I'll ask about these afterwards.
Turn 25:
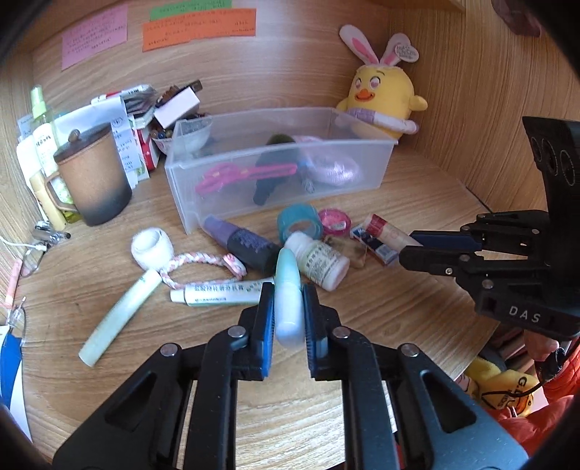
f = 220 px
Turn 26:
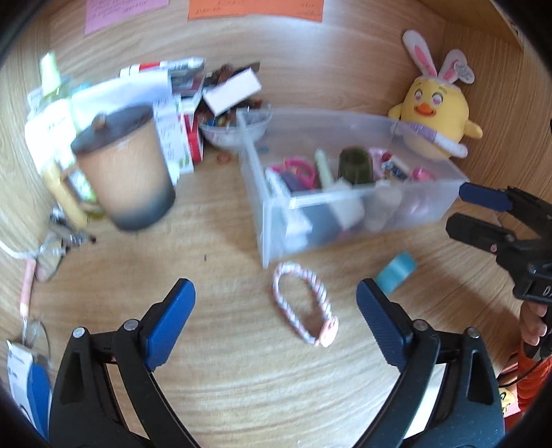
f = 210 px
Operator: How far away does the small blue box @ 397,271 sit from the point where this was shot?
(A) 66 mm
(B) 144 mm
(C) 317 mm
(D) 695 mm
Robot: (B)
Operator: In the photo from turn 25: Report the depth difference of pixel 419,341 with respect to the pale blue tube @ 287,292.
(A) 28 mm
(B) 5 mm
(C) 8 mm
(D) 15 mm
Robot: (A)
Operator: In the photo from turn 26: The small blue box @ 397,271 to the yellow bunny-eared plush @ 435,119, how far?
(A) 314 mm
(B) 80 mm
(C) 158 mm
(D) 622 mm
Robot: (A)
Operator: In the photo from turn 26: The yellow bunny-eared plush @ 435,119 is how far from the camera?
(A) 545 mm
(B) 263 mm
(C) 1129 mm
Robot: (B)
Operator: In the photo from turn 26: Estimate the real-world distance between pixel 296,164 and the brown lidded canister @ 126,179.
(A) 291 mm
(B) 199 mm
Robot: (B)
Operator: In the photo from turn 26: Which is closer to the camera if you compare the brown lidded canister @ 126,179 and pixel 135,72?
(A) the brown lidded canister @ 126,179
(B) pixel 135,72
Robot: (A)
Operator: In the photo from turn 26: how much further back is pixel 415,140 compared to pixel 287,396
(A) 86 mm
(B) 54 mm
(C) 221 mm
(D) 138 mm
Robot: (D)
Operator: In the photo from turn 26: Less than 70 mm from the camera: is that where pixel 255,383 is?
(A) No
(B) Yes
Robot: (A)
